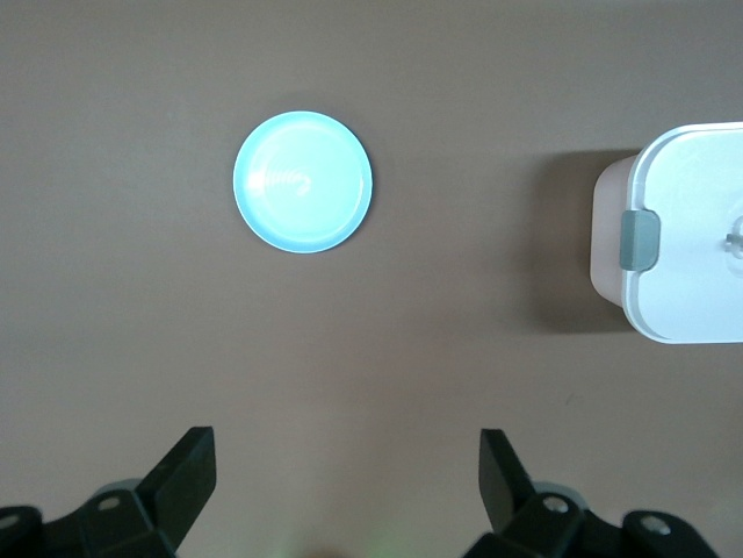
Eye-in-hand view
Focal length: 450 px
The distance from the camera to the light blue plate at x=303, y=169 is 606 mm.
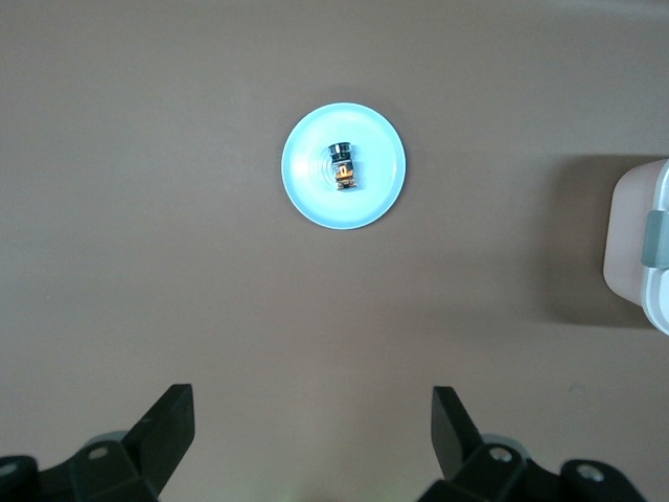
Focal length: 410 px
The distance from the camera to the light blue plate at x=340, y=122 is 605 mm.
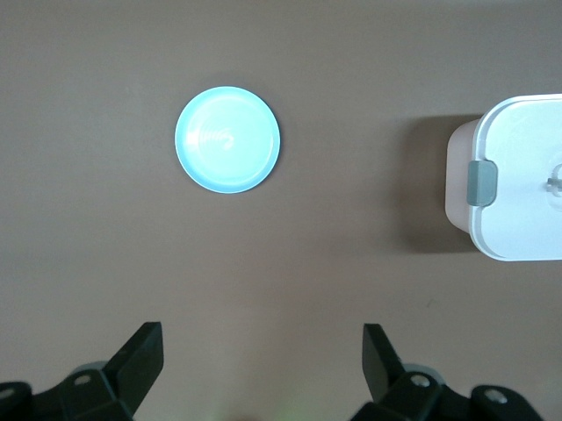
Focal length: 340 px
The distance from the camera to the light blue plate at x=226, y=129 is 606 mm.
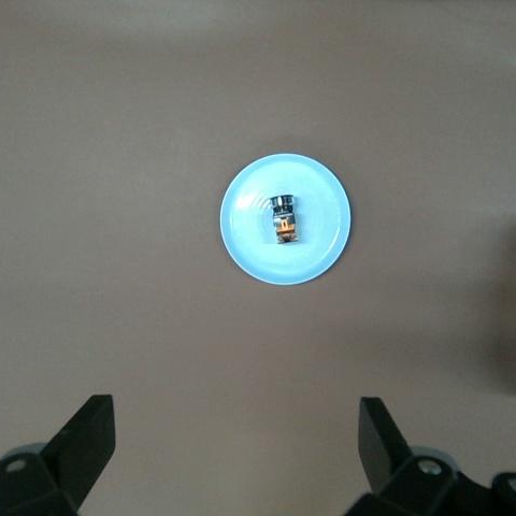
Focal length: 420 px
The distance from the camera to the light blue plate at x=298, y=176 is 595 mm.
